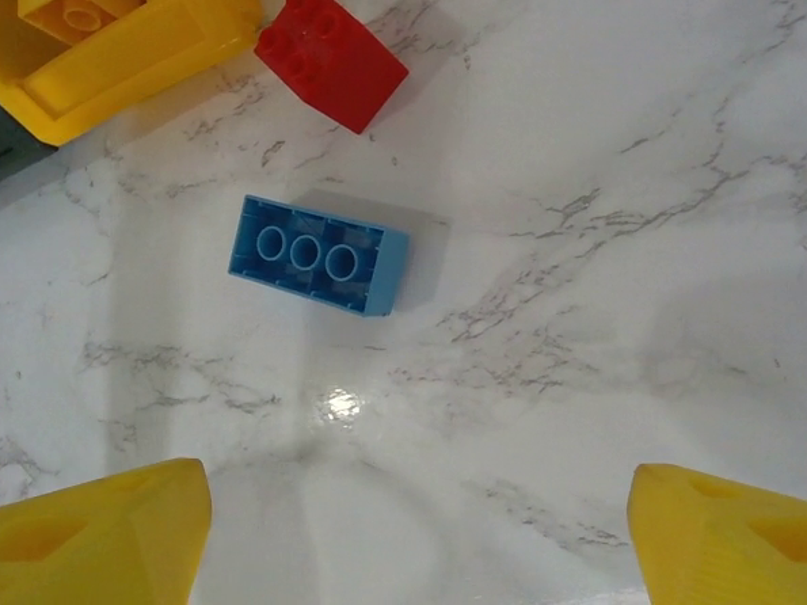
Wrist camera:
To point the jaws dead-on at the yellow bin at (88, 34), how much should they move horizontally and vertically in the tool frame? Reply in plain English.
The gripper should go 142 mm left and 74 mm up.
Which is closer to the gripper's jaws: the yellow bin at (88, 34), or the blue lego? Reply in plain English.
Closer one's the blue lego.
